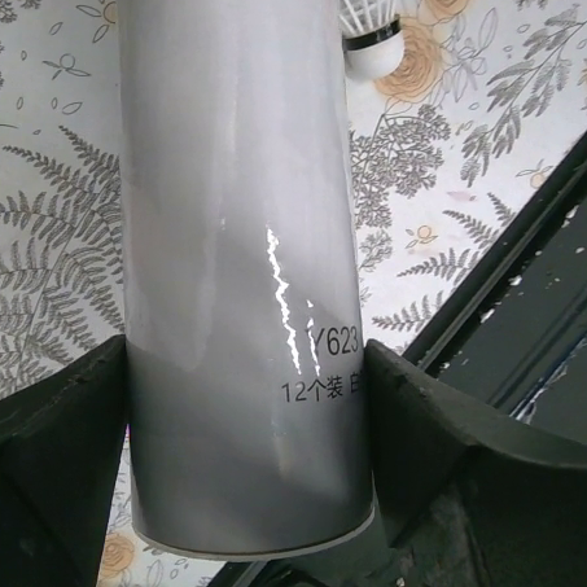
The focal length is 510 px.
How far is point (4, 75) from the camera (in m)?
0.23
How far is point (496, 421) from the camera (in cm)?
8.6
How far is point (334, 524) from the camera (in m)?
0.12
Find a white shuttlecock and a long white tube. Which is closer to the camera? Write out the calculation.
White shuttlecock: at (369, 22), depth ≈ 24.4 cm
Long white tube: at (252, 469), depth ≈ 11.1 cm
Depths: 11.1 < 24.4
Closer: long white tube
